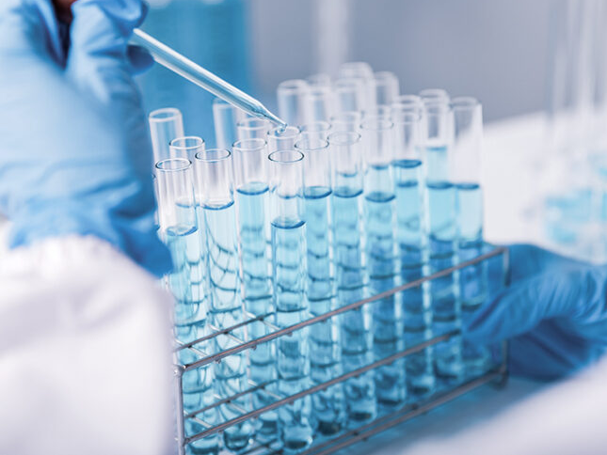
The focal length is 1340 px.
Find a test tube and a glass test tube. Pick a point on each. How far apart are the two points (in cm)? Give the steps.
Test tube: pixel (222, 290), depth ≈ 60.1 cm
Glass test tube: pixel (255, 271), depth ≈ 60.8 cm
Gap in the image plane ≈ 1.6 cm
Depth gap = 60.8 − 60.1 = 0.7 cm
Distance = √(gap in the image plane² + depth gap²) = √(1.6² + 0.7²) = 1.7 cm
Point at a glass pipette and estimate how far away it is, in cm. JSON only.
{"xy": [168, 58], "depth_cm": 61.3}
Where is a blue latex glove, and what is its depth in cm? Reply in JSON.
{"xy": [62, 106], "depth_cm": 57.2}
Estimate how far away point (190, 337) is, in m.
0.600
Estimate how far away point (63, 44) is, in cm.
62.5
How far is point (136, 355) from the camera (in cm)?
53.5
